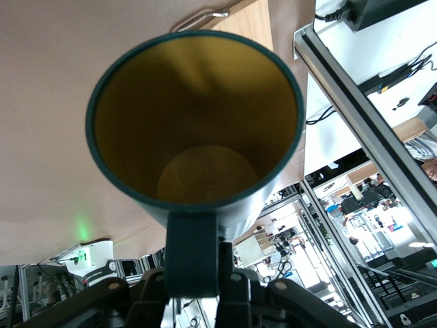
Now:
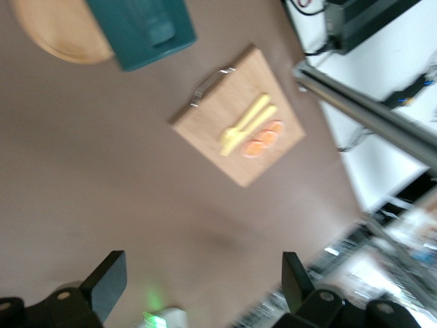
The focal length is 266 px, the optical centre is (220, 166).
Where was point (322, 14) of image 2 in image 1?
out of view
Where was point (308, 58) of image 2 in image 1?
[315, 22]
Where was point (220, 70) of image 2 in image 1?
[211, 11]
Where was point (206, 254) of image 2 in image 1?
hidden
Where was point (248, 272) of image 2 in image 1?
hidden
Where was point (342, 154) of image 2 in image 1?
[305, 125]
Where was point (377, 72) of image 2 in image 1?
[372, 53]
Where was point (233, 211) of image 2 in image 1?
hidden
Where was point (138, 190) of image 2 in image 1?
[76, 133]
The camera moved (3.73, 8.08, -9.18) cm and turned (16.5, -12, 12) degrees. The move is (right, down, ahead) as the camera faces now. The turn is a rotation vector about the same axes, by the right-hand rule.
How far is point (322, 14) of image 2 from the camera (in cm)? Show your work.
Same point in image 1: out of view, so can't triangulate
Depth ≈ 57.4 cm
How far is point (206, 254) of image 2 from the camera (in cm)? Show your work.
Same point in image 1: hidden, so can't triangulate
Depth ≈ 98.7 cm
